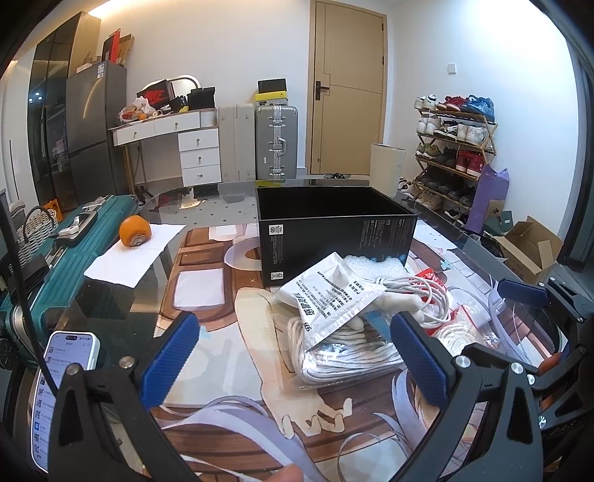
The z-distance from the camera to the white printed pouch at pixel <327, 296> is 170 millimeters.
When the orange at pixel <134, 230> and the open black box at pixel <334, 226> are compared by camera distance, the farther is the orange.
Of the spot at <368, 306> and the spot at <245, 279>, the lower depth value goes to the spot at <368, 306>.
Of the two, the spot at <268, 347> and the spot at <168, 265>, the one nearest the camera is the spot at <268, 347>.
